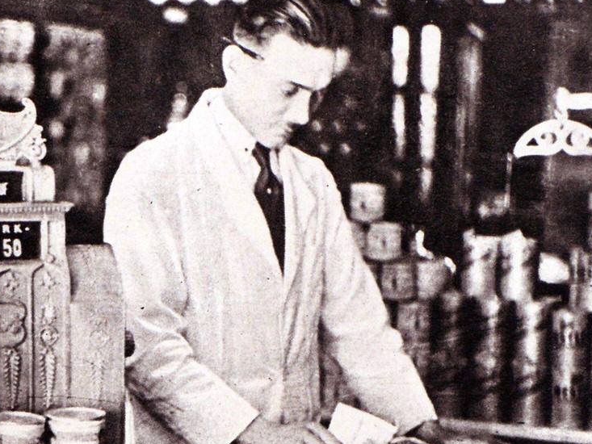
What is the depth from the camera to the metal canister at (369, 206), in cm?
305.3
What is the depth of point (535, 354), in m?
3.195
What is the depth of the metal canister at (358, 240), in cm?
306.6
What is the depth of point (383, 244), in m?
3.088
